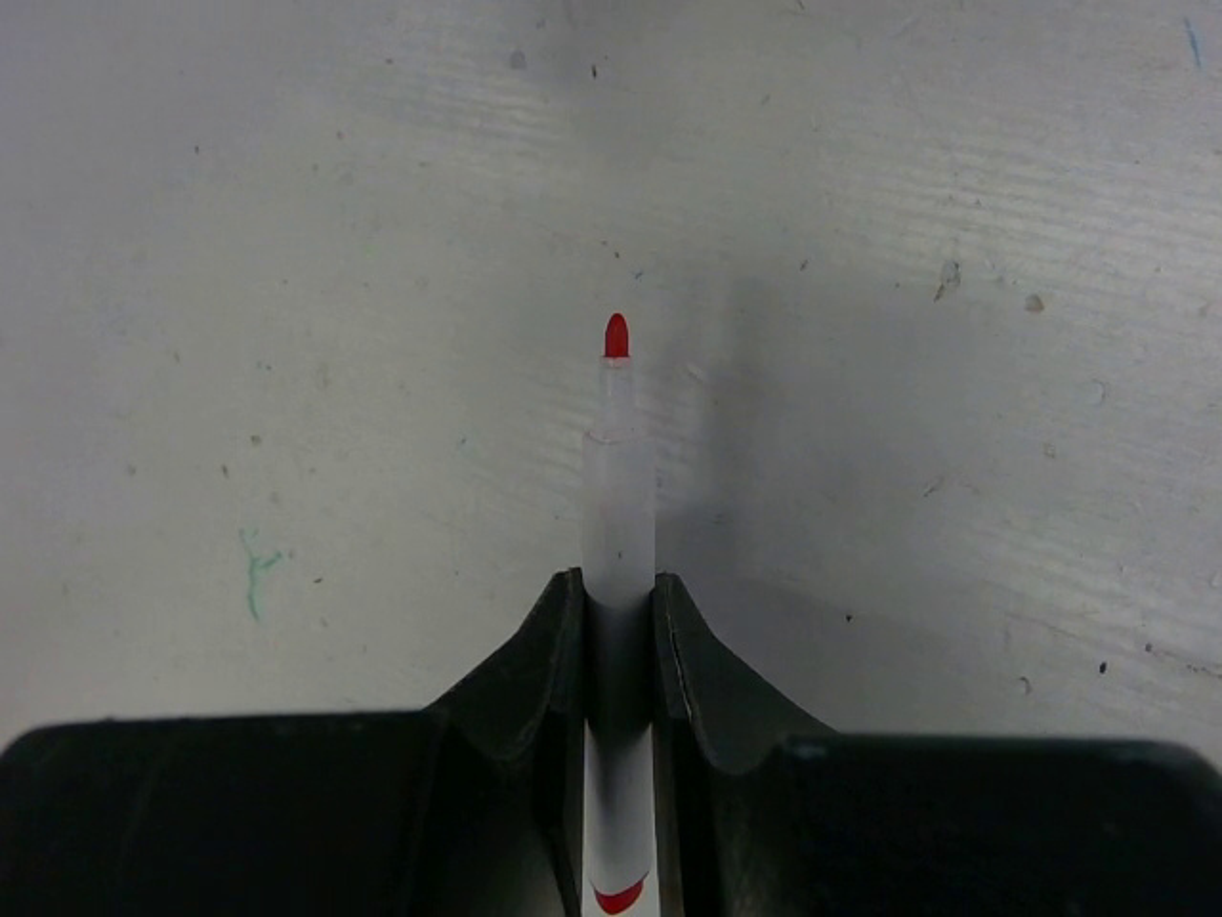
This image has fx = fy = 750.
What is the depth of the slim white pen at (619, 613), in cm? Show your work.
True size ≈ 1.0 cm
Edges: (589, 613), (650, 613)
Apparent size = 650 - 589 = 61 px
Depth = focal length × true size / apparent size = 750 × 1.0 / 61 = 12.3 cm
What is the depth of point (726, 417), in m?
0.153
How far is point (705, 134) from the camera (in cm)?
14.5
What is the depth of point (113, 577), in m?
0.229
